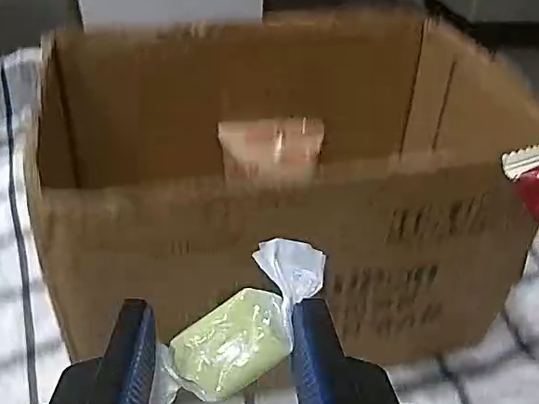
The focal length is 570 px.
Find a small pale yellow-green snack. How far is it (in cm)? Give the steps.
Pixel: (236, 342)
Endpoints: (180, 381), (280, 313)
Span in pixels = √((280 - 180)² + (381 - 313)²) = 121 px
Actual span ≈ 2.6 cm
Depth = focal length · actual span / span in pixels = 570 · 2.6 / 121 = 12.2 cm
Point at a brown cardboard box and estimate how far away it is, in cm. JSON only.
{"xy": [422, 228], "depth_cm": 22.7}
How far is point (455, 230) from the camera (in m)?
0.234
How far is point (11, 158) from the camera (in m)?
0.467
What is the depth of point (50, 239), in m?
0.196
